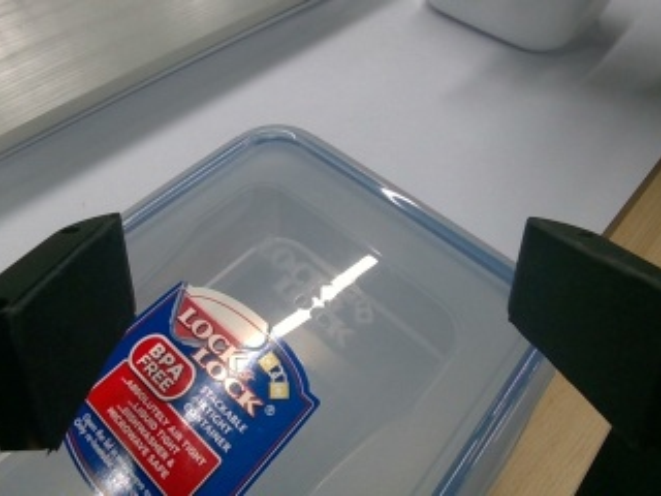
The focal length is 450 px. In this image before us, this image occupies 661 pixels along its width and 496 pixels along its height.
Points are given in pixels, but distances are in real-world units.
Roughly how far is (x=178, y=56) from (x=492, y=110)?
0.205 meters

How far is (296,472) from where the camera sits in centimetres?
16.2

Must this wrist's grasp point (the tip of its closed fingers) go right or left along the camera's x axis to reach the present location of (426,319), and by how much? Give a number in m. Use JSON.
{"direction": "right", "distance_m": 0.042}

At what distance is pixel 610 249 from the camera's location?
8.4 centimetres

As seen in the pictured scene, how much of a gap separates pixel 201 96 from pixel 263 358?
7.06 inches

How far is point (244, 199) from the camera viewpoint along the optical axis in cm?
23.4

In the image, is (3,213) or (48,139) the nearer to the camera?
(3,213)

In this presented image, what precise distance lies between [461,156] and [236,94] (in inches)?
5.68

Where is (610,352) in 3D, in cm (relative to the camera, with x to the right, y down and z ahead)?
(4.7, 1.8, 7.9)

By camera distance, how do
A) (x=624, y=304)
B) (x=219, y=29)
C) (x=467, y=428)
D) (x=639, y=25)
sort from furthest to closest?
(x=639, y=25)
(x=219, y=29)
(x=467, y=428)
(x=624, y=304)

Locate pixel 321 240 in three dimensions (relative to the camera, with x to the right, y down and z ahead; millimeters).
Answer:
(-5, -4, 223)

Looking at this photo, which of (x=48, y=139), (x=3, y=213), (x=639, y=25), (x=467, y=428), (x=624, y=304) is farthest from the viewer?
(x=639, y=25)

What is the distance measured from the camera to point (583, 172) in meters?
0.270

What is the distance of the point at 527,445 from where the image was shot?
19.1 centimetres

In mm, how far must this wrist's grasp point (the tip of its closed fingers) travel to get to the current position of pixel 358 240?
114

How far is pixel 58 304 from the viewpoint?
0.229 ft

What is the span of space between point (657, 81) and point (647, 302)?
1.083 feet

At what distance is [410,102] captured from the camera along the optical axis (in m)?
0.291

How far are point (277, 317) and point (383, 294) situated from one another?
5.0cm

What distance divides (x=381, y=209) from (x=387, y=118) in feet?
0.242

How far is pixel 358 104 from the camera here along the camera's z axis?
0.939 ft

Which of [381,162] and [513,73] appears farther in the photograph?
[513,73]

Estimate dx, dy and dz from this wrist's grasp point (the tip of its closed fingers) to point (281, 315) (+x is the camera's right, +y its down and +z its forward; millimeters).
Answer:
(-22, 23, 85)

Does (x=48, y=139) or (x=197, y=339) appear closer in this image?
(x=197, y=339)

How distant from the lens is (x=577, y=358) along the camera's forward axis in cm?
8.6

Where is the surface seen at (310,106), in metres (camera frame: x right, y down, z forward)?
(-0.013, -0.089, 0.282)

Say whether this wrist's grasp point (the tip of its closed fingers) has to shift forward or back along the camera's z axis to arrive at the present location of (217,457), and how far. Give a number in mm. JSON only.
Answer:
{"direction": "forward", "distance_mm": 47}
